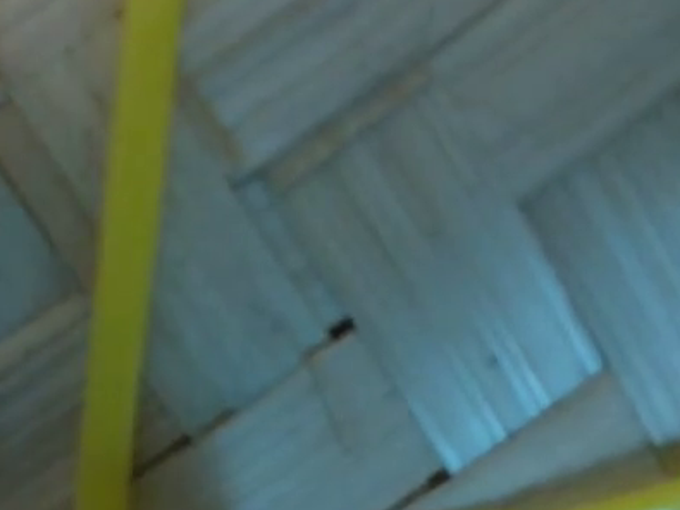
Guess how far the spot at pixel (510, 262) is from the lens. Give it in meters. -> 0.129
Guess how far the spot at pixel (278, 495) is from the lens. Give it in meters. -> 0.128
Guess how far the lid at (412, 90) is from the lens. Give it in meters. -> 0.123
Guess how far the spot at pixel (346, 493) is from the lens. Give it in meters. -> 0.130
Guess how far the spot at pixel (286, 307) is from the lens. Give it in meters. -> 0.125
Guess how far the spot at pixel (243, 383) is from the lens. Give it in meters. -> 0.125
